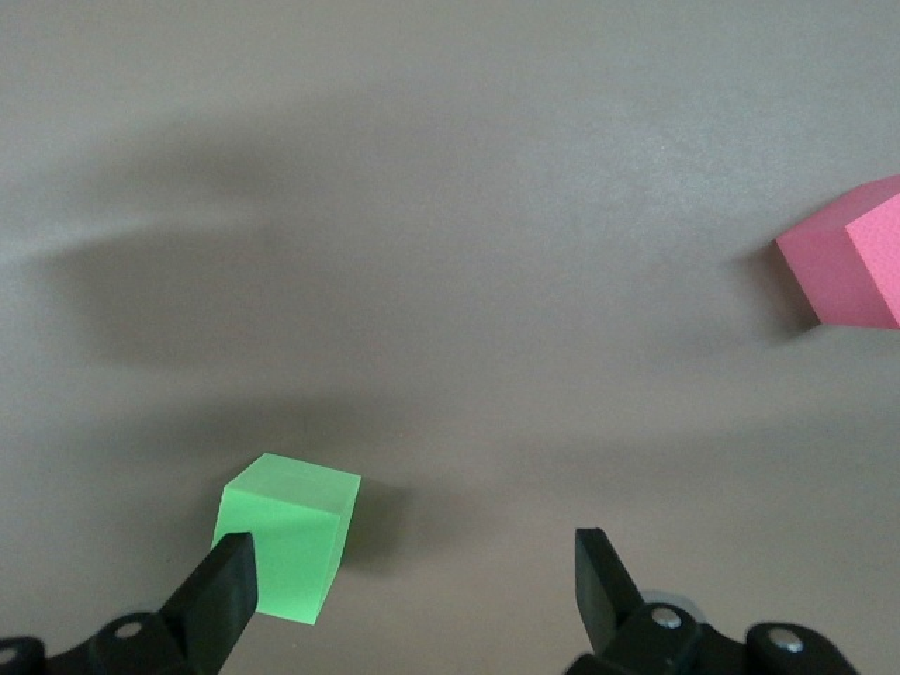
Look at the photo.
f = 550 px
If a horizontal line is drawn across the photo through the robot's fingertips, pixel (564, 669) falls below it.
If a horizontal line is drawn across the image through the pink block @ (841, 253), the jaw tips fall below it.
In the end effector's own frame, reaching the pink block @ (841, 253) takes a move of 20.7 cm right, 9.0 cm up and 11.5 cm forward.
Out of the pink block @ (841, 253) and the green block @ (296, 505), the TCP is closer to the green block.
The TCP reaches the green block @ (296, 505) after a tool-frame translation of 5.9 cm left, 2.4 cm down and 7.8 cm forward.
